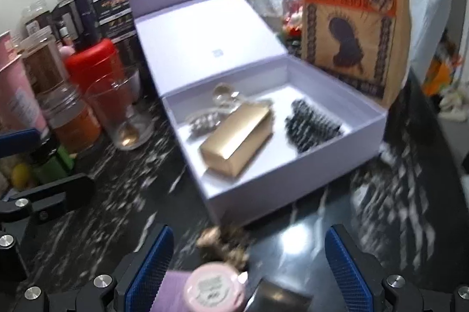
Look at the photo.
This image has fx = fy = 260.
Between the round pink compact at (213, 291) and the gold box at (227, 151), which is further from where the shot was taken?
the gold box

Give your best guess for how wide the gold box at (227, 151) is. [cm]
6 cm

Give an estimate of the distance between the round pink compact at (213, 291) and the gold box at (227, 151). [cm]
15 cm

